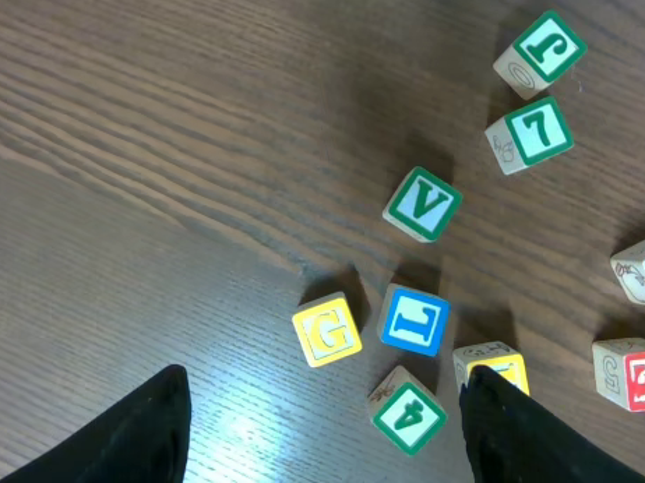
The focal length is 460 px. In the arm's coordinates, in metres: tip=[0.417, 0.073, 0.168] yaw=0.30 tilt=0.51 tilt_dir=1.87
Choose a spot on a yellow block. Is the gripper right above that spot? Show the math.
Yellow block: pixel (324, 321)
Spot straight below the gripper: (321, 310)
Error right in the picture: about 0.001 m
Error up in the picture: about -0.006 m
Picture right, in the arm's axes = (cos(yaw), sin(yaw)) = (cos(0.30), sin(0.30)) = (0.955, 0.296)
Picture up, in the arm's axes = (-sin(yaw), cos(yaw)) = (-0.296, 0.955)
Move = error right * picture right + error up * picture up = 0.001 * (0.955, 0.296) + (-0.006) * (-0.296, 0.955) = (0.003, -0.005) m
Target = tip + move = (0.417, 0.073) + (0.003, -0.005) = (0.420, 0.068) m
Length of the move = sqrt(0.003^2 + (-0.005)^2) = 0.006 m
Lined up (within 0.02 m)? 0.006 < 0.02, so yes
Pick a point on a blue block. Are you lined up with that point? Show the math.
Blue block: pixel (418, 310)
Spot straight below the gripper: (321, 310)
Error right in the picture: about 0.051 m
Error up in the picture: about 0.001 m
Picture right, in the arm's axes = (cos(yaw), sin(yaw)) = (cos(0.30), sin(0.30)) = (0.955, 0.296)
Picture up, in the arm's axes = (-sin(yaw), cos(yaw)) = (-0.296, 0.955)
Move = error right * picture right + error up * picture up = 0.051 * (0.955, 0.296) + 0.001 * (-0.296, 0.955) = (0.048, 0.016) m
Target = tip + move = (0.417, 0.073) + (0.048, 0.016) = (0.465, 0.089) m
Length of the move = sqrt(0.048^2 + 0.016^2) = 0.051 m
Lined up (within 0.02 m)? 0.051 >= 0.02, so no
